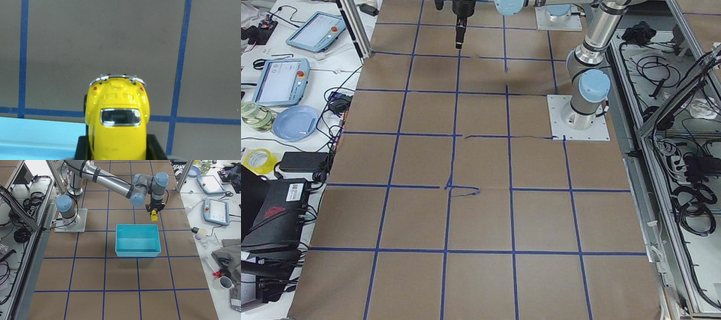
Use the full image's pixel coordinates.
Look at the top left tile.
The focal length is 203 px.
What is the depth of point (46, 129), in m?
0.280
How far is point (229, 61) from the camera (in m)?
0.321
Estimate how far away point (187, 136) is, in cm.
33.3
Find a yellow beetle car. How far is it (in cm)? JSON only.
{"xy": [118, 122], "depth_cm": 13.9}
